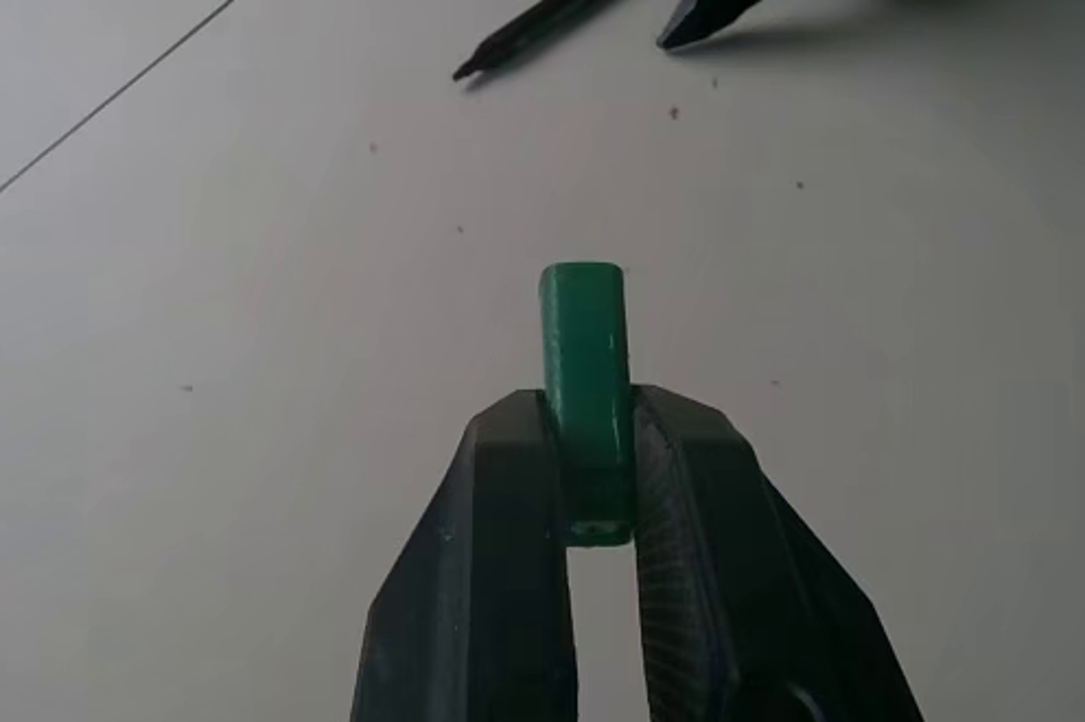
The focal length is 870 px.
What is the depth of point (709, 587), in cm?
6.6
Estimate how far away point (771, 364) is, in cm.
20.8
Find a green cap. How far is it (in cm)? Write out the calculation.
Pixel: (580, 392)
Endpoints: (579, 264), (598, 546)
Size in the image = √((598 - 579)² + (546 - 264)²) = 283 px
Real size ≈ 3.3 cm
Depth = focal length × real size / size in the image = 870 × 3.3 / 283 = 10.1 cm
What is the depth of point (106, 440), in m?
0.200
